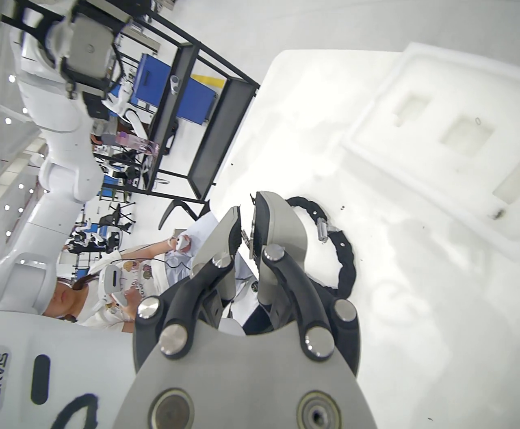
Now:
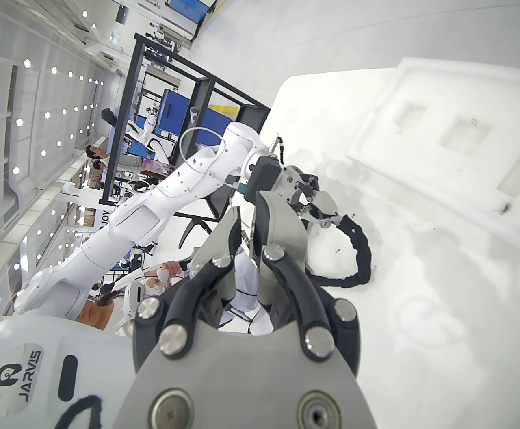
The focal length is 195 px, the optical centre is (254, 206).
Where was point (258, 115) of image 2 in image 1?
[245, 90]
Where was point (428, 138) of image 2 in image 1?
[428, 134]
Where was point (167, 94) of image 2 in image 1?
[146, 59]
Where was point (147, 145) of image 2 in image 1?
[122, 116]
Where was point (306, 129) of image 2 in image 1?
[298, 111]
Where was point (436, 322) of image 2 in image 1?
[416, 318]
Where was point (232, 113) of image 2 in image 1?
[218, 86]
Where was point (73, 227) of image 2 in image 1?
hidden
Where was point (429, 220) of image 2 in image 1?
[419, 218]
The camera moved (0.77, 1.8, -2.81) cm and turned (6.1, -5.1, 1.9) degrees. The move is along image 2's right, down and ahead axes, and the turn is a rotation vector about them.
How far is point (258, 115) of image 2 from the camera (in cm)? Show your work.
Match in image 1: (245, 90)
Lens distortion: small
Corrected for the turn = (245, 90) rotated by (-6.1, 5.1, -1.9) degrees = (259, 117)
Shift in y = 117 − 115 = 2 px, too small to triangulate
Depth ≈ 117.3 cm
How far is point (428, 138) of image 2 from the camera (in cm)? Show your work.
Match in image 1: (428, 134)
Lens distortion: too large to triangulate
Depth ≈ 29.0 cm
